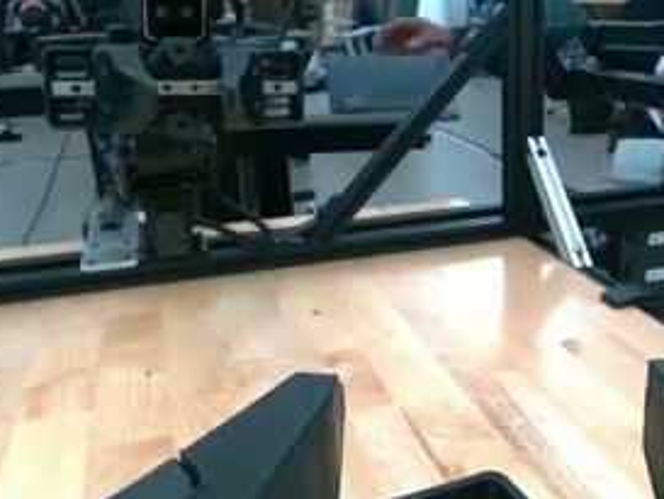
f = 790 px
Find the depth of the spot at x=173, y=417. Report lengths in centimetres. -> It's 51.5 centimetres away.
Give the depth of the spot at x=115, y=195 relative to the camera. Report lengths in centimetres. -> Roughly 86.8 centimetres from the viewpoint.
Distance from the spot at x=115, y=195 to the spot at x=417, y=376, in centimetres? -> They're about 45.7 centimetres apart.
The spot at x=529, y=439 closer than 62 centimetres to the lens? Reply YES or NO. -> YES.
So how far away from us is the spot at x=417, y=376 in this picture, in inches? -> About 21.4 inches.
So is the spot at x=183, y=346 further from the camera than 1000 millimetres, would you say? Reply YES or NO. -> NO.
